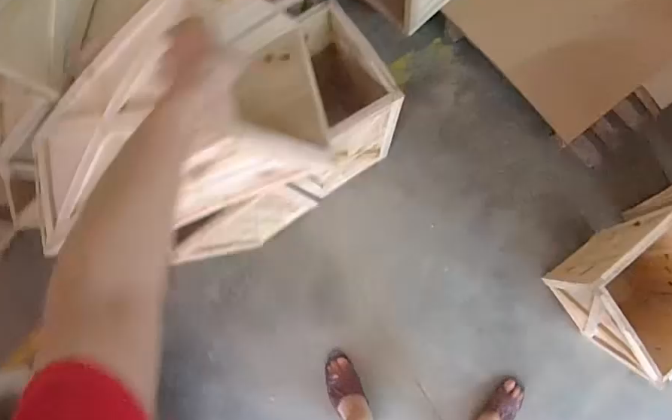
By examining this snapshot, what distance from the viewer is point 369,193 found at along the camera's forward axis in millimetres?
1227

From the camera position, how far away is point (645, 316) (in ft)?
2.865

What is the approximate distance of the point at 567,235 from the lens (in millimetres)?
1099

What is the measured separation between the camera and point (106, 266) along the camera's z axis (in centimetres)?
27.7

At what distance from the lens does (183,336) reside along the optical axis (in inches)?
46.88

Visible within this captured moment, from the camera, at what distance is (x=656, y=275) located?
864 mm

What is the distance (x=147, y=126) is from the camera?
36.7 cm

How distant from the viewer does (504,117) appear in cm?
116.8
